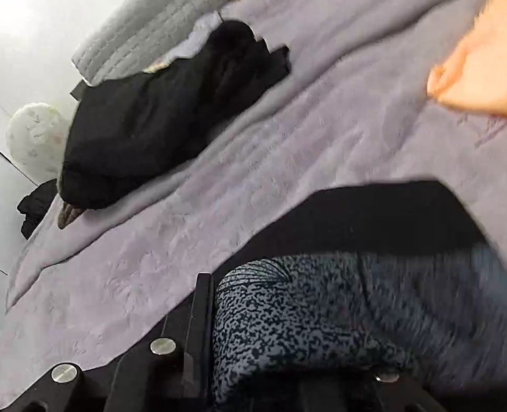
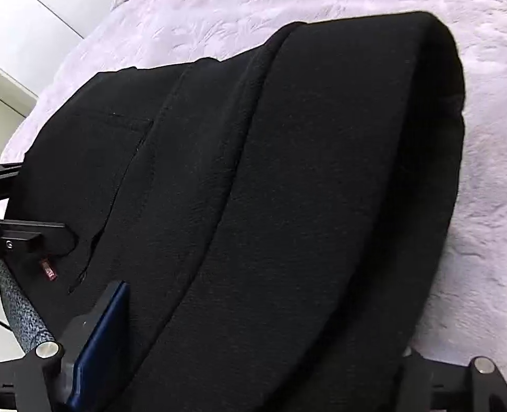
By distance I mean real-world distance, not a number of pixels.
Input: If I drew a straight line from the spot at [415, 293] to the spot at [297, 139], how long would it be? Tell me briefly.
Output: It's about 5.2 cm.
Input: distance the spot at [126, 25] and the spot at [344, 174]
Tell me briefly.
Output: Somewhere around 55.7 cm.
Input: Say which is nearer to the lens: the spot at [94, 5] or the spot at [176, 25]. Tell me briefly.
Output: The spot at [176, 25], it seems.
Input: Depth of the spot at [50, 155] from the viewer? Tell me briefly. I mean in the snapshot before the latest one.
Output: It's about 188.5 cm away.
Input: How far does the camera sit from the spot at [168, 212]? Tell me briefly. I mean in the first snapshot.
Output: 36.8 cm, roughly.
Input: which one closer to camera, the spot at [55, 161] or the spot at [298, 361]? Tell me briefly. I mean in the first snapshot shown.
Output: The nearer one is the spot at [298, 361].
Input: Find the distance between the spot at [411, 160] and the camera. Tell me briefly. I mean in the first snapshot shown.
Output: The camera is 19.1 cm from the spot at [411, 160].
